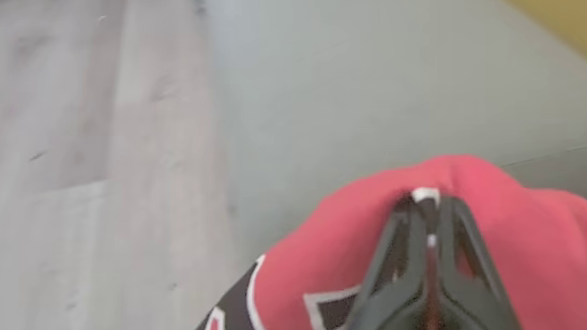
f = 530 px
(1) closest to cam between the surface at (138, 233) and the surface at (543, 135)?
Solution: the surface at (543, 135)
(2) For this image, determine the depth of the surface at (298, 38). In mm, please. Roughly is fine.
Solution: 867 millimetres
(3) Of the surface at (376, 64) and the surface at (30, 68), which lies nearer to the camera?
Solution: the surface at (376, 64)
